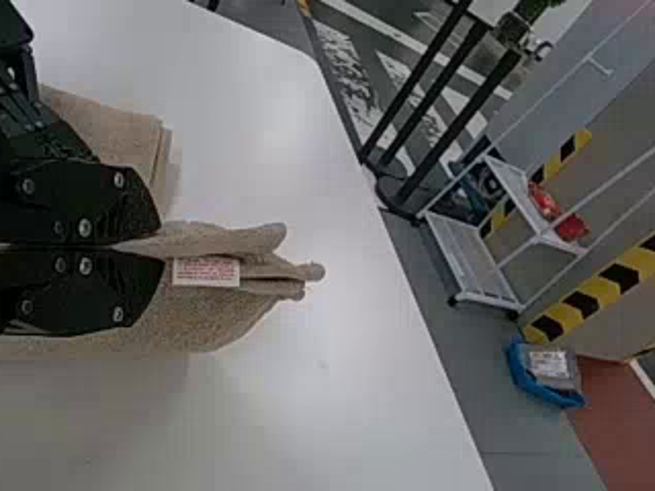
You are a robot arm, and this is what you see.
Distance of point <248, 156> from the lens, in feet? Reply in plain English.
The distance between the camera and point <248, 156> comes out to 1.7 feet.

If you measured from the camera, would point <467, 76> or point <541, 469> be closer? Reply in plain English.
Between point <541, 469> and point <467, 76>, the nearer to the camera turns out to be point <541, 469>.

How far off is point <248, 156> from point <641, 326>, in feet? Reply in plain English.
The 3D distance between point <641, 326> and point <248, 156> comes to 7.5 feet.

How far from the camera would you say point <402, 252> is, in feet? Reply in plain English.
The distance between the camera and point <402, 252> comes out to 6.9 feet.

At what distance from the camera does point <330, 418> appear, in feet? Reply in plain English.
Point <330, 418> is at a depth of 1.1 feet.

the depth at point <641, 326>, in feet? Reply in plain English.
The estimated depth of point <641, 326> from the camera is 6.9 feet.

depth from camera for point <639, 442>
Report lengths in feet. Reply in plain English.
Point <639, 442> has a depth from the camera of 6.7 feet.

